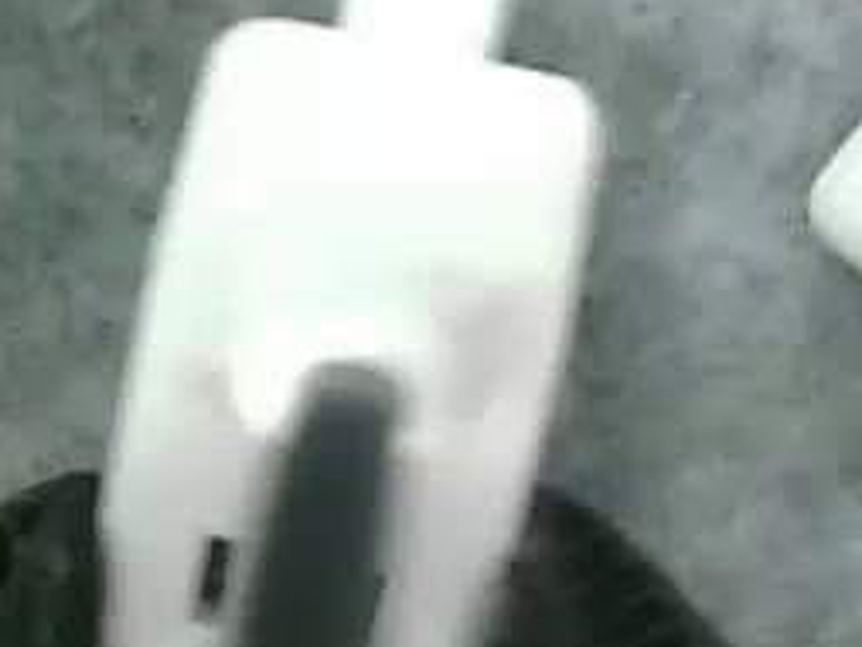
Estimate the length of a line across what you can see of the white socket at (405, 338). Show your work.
Actual size ≈ 3.0 cm
Opposite edges: (145, 280), (561, 373)
Apparent size = √((561 - 145)² + (373 - 280)²) = 426 px
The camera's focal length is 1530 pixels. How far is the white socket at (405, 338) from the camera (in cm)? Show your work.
Depth = focal length × actual size / apparent size = 1530 × 3.0 / 426 = 10.8 cm
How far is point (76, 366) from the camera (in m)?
0.13
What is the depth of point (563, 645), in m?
0.11
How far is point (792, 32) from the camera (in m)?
0.12
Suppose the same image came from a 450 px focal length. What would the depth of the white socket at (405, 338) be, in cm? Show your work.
Depth = focal length × actual size / apparent size = 450 × 3.0 / 426 = 3.2 cm
